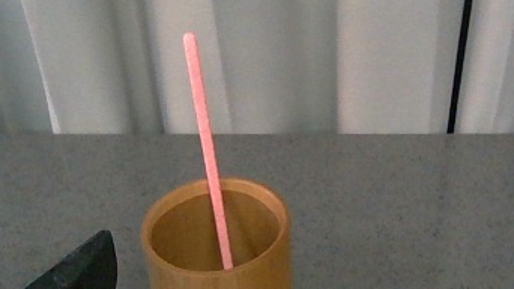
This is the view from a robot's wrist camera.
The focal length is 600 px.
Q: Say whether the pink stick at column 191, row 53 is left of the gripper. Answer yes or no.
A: Yes
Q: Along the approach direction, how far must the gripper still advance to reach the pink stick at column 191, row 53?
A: 24.4 cm
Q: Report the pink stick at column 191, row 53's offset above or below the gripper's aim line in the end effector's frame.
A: Down 7.4 cm
